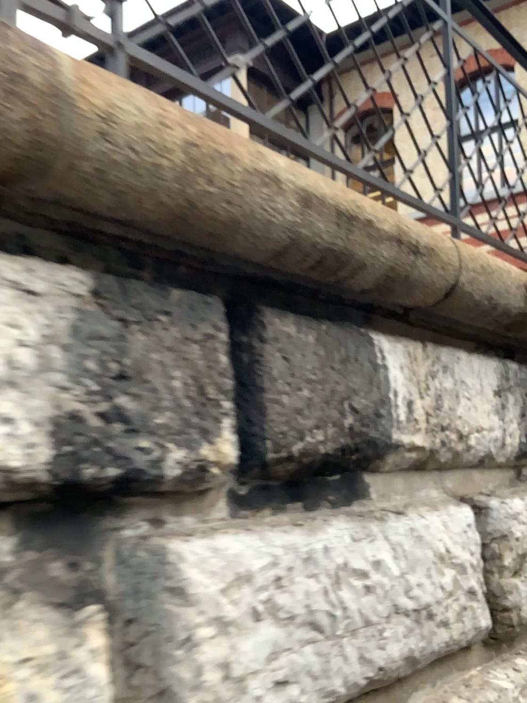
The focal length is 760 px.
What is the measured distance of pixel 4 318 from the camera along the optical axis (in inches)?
38.8

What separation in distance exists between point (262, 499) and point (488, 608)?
915mm

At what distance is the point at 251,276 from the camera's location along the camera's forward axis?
4.92 ft

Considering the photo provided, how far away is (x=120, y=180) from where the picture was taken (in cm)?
105

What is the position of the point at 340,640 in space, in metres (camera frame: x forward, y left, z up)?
(1.37, -0.14, -0.53)

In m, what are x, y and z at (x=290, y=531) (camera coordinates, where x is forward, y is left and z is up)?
(1.38, -0.05, -0.33)

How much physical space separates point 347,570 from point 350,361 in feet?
1.44

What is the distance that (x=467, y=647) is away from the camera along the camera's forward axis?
75.3 inches

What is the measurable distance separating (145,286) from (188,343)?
0.12 metres

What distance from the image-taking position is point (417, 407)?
1.85 m

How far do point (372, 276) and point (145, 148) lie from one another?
696 mm

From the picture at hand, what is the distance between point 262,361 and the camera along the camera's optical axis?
1408mm

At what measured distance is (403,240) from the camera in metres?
1.62

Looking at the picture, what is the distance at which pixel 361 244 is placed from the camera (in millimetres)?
1503

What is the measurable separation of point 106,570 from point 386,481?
0.88 metres

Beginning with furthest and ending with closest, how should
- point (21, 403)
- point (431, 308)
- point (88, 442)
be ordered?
point (431, 308) > point (88, 442) > point (21, 403)

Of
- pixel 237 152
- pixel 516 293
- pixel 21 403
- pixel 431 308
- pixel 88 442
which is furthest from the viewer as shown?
pixel 516 293

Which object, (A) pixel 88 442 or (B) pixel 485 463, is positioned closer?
(A) pixel 88 442

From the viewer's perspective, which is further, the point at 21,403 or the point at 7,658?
the point at 21,403

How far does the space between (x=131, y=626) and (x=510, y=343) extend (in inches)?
67.0

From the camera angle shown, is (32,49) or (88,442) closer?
(32,49)

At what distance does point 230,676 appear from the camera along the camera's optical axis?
1.14 metres

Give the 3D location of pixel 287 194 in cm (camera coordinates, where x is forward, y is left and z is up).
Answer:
(129, -4, 26)
